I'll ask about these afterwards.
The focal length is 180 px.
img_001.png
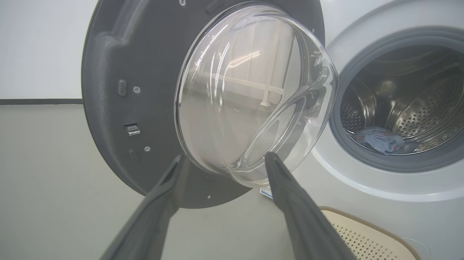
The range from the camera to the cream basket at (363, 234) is 0.519 m.
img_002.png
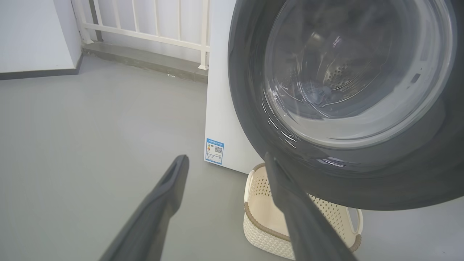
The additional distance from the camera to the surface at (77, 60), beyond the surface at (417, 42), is 0.934 m.
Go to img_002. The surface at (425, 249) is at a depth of 0.549 m.
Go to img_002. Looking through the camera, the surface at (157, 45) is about 1.460 m away.
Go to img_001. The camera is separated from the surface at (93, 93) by 0.171 m.
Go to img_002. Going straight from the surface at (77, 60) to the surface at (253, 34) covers 1.570 m.
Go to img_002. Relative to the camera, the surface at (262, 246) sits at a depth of 0.466 m.
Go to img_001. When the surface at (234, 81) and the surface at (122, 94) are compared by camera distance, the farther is the surface at (234, 81).
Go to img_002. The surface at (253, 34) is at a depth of 0.399 m.
